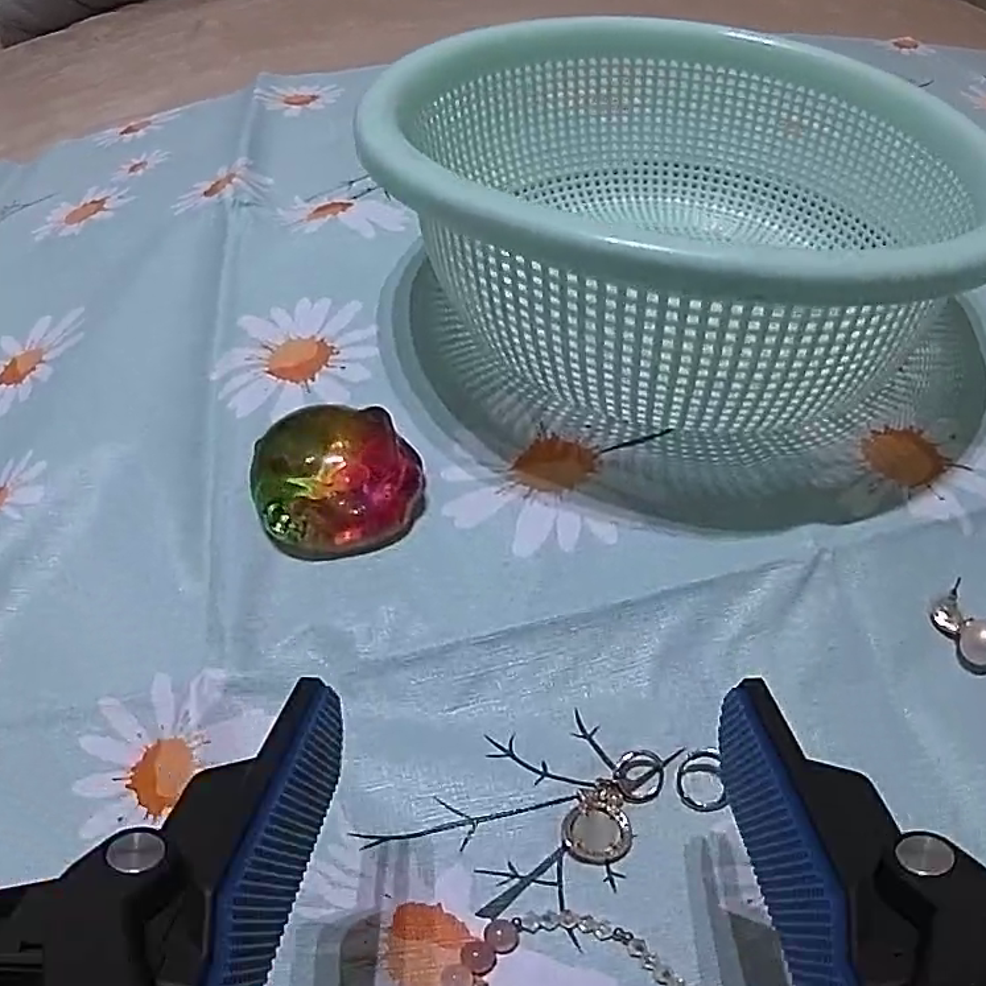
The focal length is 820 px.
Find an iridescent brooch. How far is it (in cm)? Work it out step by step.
Pixel: (334, 485)
Edge pixels: (251, 496), (422, 465)
Size in the image = √((422 − 251)² + (496 − 465)²) = 174 px
Actual size ≈ 4.6 cm
Depth = focal length × actual size ÷ size in the image = 820 × 4.6 ÷ 174 = 21.7 cm
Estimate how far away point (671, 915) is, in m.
0.142
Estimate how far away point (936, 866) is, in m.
0.069
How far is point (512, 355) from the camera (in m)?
0.225
